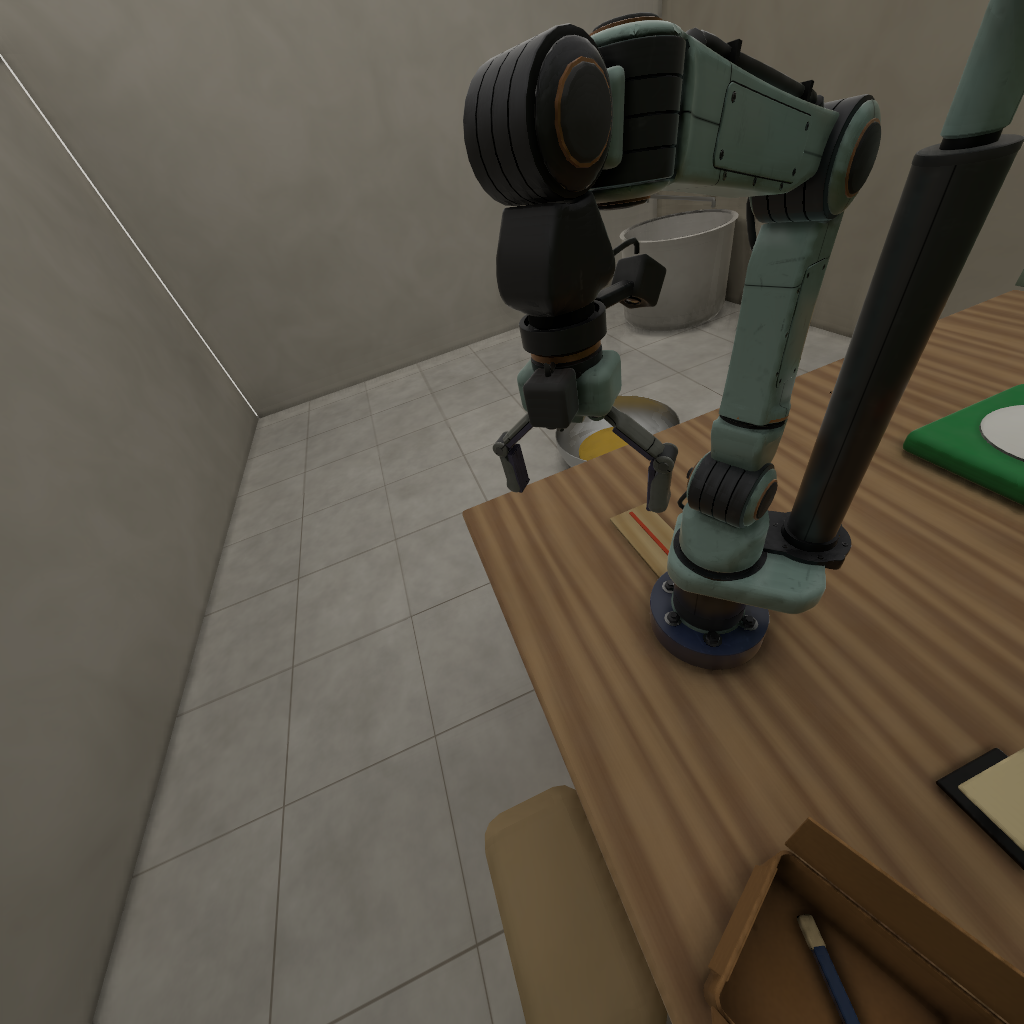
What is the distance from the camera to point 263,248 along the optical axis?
293.2cm

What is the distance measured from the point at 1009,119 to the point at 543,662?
0.701 m

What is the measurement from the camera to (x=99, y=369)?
1.936m

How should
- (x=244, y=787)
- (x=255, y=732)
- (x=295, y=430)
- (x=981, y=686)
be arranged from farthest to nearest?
1. (x=295, y=430)
2. (x=255, y=732)
3. (x=244, y=787)
4. (x=981, y=686)

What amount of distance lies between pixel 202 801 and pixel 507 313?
3.805 m

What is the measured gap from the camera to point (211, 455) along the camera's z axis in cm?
259.8

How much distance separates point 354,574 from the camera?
6.413 ft

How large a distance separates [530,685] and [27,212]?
305.2 centimetres

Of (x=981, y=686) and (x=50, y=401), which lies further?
(x=50, y=401)

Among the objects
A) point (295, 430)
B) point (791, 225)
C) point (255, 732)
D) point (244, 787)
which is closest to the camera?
point (791, 225)

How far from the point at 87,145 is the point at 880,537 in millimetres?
4165

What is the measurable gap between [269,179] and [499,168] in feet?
12.051

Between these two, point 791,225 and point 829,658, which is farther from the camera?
point 829,658

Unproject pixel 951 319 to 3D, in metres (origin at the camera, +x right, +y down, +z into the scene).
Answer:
(1.244, -0.545, 1.164)

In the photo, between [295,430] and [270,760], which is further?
[295,430]

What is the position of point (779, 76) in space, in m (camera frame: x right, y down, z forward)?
(0.146, -0.237, 0.224)

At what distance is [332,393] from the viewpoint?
365.9cm

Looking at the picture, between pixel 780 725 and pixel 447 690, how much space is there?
112.1 centimetres

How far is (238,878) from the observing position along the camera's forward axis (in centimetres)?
116.9

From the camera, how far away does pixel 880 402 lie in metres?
0.374

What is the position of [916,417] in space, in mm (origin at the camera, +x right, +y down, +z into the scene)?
(898, -210, 913)

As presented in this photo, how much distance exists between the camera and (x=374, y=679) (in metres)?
1.533

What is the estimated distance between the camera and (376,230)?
10.130 ft
